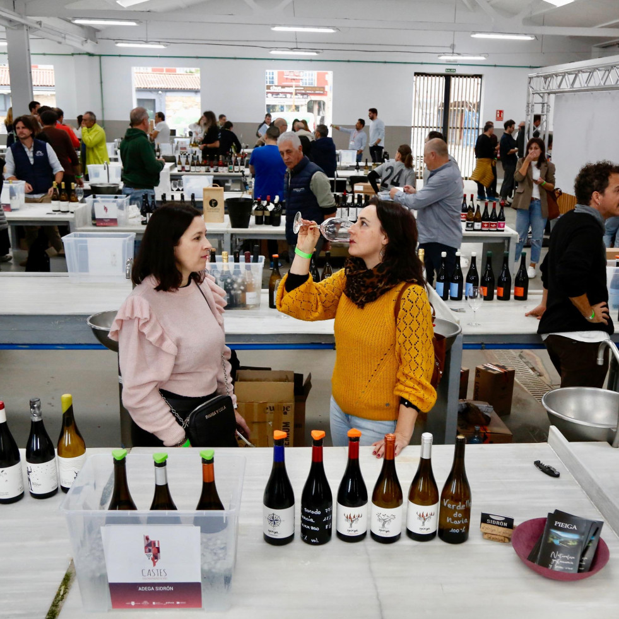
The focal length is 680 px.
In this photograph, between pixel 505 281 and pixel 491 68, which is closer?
pixel 505 281

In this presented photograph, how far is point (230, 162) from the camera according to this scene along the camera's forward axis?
10.7m

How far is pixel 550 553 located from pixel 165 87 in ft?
58.0

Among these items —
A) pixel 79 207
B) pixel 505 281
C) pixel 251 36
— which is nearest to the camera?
pixel 505 281

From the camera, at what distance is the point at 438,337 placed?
2.79 m

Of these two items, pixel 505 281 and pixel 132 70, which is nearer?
pixel 505 281

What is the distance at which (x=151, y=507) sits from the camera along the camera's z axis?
149 cm

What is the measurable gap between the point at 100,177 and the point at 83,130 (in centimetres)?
118

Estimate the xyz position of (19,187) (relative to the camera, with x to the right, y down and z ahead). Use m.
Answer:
(-2.73, -1.15, 6.36)

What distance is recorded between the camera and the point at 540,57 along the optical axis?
17.0 metres

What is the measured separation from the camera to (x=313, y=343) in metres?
3.25

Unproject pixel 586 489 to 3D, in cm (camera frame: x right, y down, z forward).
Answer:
(73, 48, 179)

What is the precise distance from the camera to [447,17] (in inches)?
614

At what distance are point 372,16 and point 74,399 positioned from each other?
13.9 m

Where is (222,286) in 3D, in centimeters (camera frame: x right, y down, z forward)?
(-46, -12, 353)

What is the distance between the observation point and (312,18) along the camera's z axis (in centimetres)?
1161

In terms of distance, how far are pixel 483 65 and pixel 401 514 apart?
17.3 m

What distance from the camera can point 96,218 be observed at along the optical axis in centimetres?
584

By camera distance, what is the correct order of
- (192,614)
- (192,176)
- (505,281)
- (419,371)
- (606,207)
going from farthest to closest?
(192,176) > (505,281) > (606,207) > (419,371) > (192,614)

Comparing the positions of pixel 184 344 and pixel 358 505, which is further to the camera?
pixel 184 344

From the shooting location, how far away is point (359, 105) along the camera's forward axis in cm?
1723

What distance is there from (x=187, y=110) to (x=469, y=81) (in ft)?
24.2

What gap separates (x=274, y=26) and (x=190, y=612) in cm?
1160
